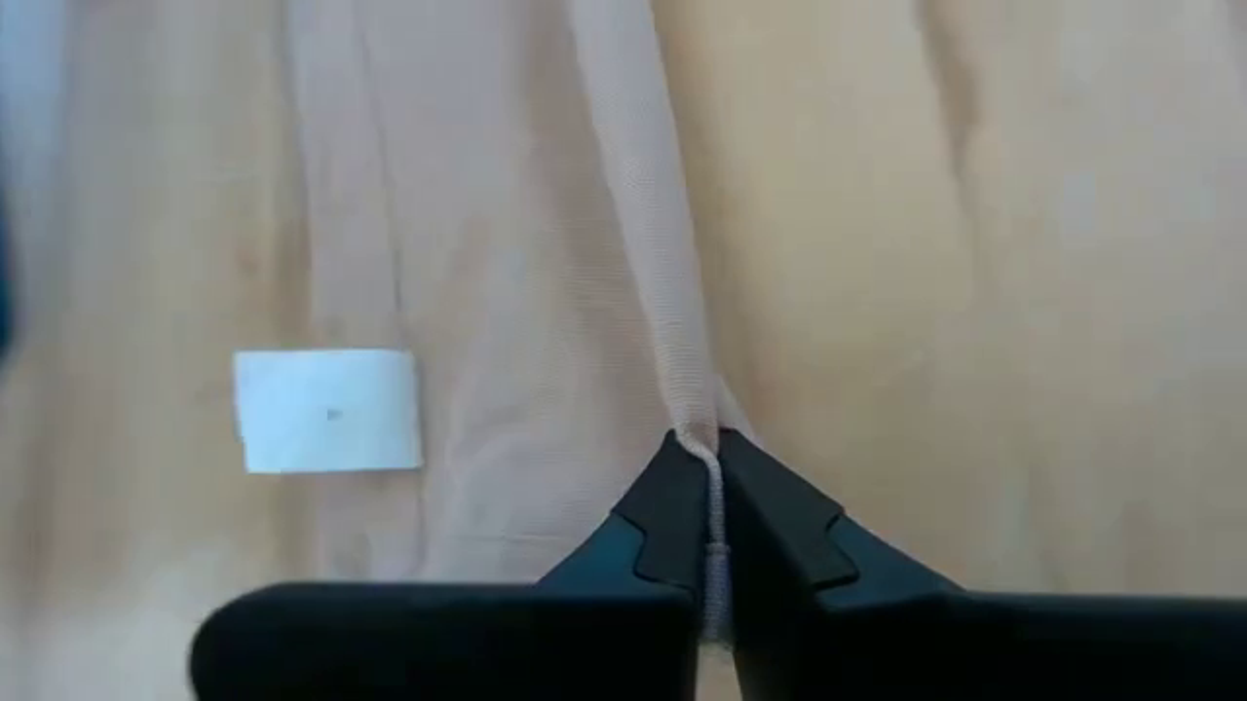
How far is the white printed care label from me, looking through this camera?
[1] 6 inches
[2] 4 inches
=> [1] 6 inches
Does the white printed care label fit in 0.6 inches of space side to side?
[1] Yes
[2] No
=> [2] No
